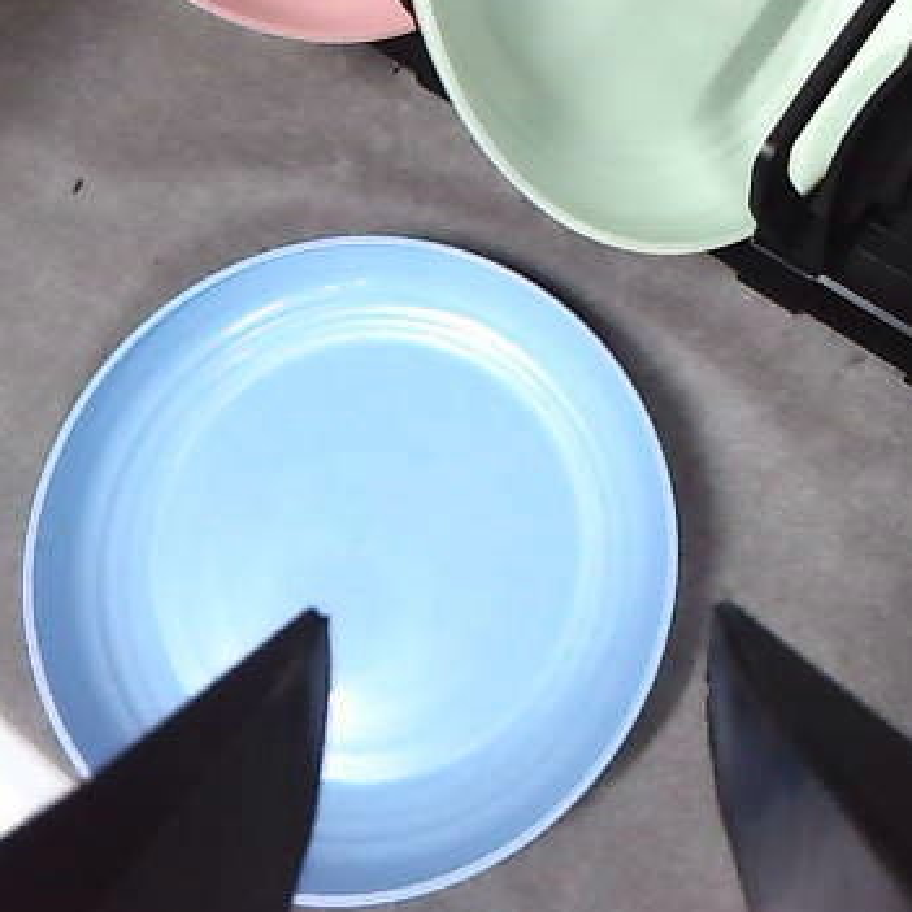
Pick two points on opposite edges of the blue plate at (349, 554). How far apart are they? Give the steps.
True span ≈ 19.8 cm
Opposite edges: (83, 390), (636, 726)
Apparent span = √((636 - 83)² + (726 - 390)²) = 647 px
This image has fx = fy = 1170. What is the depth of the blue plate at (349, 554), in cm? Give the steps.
Depth = focal length × true span / apparent span = 1170 × 19.8 / 647 = 35.8 cm
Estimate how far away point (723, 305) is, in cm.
38.6
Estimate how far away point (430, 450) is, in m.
0.378
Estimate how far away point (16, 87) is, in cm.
43.8
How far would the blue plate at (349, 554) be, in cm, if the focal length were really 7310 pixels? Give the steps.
Depth = focal length × true span / apparent span = 7310 × 19.8 / 647 = 223.7 cm
